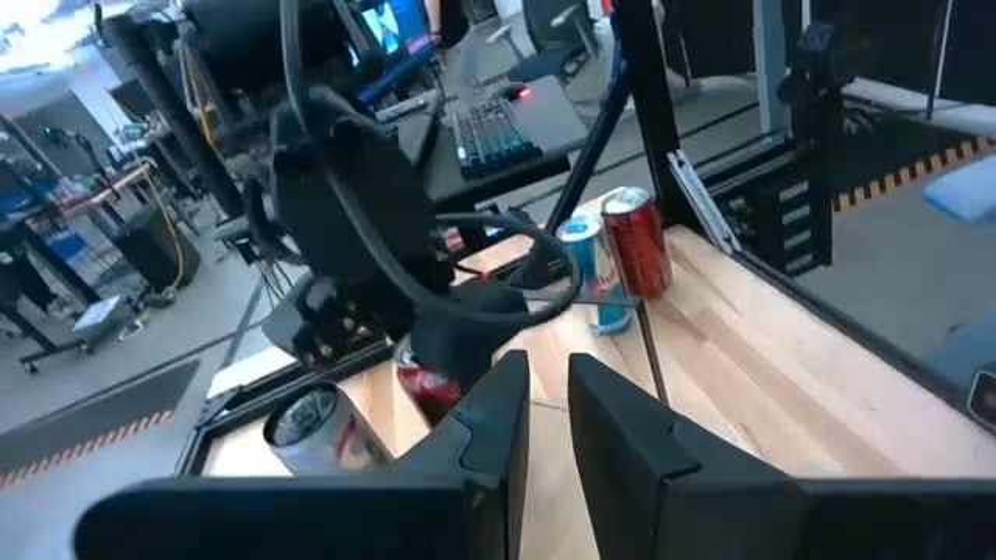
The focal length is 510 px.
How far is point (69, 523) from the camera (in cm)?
205.7
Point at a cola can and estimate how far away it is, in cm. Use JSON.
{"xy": [433, 391], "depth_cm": 34.0}
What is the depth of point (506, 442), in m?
0.066
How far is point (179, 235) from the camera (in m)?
4.108
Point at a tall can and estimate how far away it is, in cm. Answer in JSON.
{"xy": [322, 442], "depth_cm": 31.2}
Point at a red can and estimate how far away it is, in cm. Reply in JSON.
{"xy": [631, 217], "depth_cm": 54.8}
